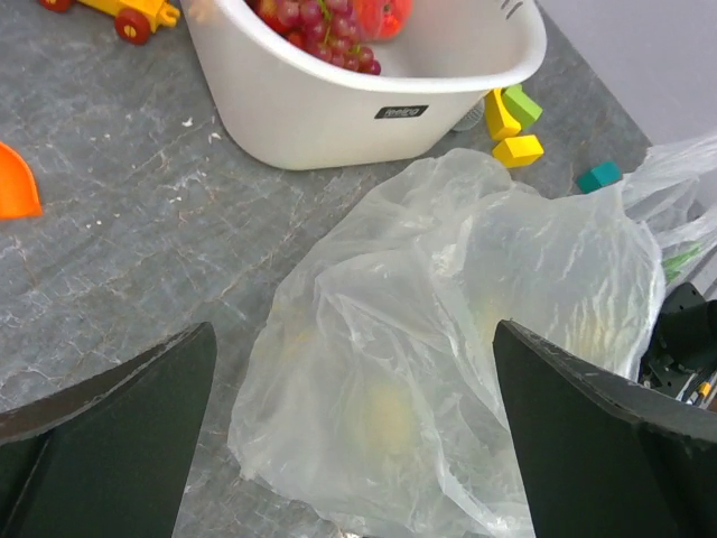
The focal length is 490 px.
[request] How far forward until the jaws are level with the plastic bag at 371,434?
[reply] 18mm
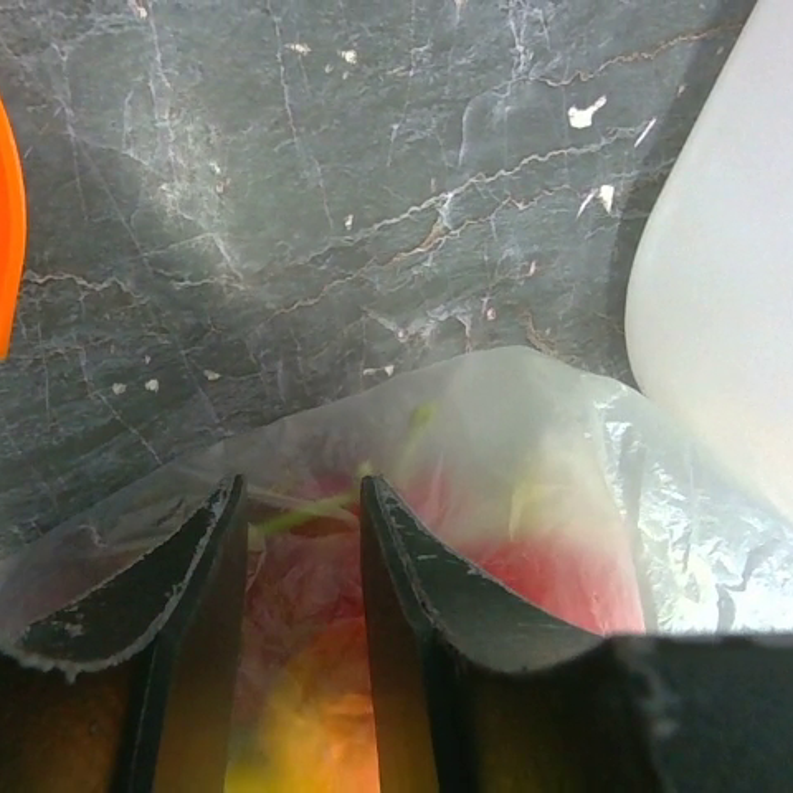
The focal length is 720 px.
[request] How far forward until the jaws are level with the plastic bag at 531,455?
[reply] 33mm
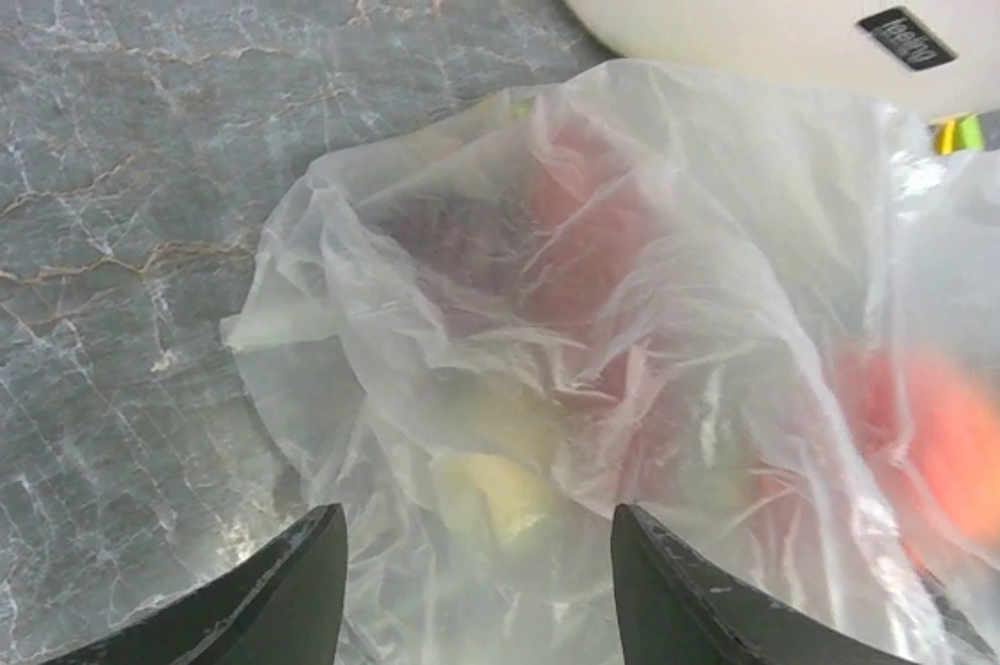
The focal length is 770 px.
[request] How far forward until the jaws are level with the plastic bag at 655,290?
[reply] 54mm
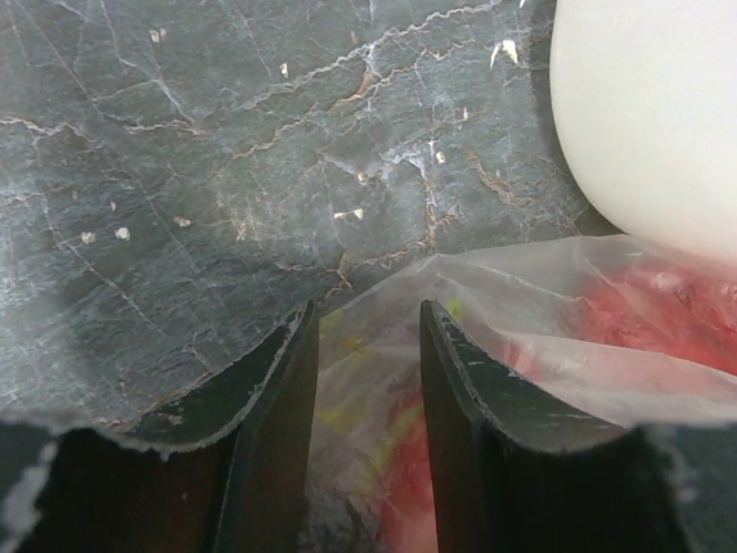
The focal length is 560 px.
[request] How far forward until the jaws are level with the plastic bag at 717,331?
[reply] 6mm
